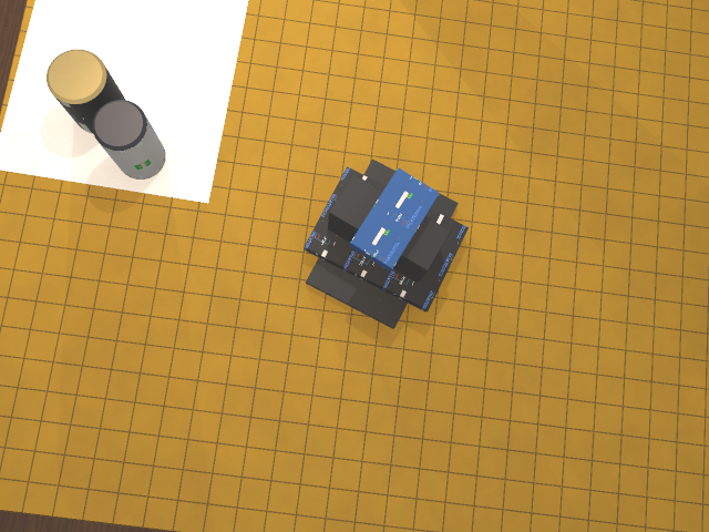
**Question:** From the camera, how far is the box at pixel (393,220) (cm)?
**Answer:** 84.4 centimeters

**Question:** I need the depth offset of the surface at (656,200) relative to the can at pixel (129,139), please. (in cm)
**Answer:** 15.4 centimeters

**Question:** What depth does the camera see the surface at (397,295) at (cm)?
**Answer:** 94.3 centimeters

**Question:** In terms of distance to the camera, which is greater: the surface at (401,238) or the surface at (379,177)?
**Answer:** The surface at (379,177)

**Question:** The surface at (387,200) is how far from the camera (cm)?
**Answer:** 84.8 centimeters

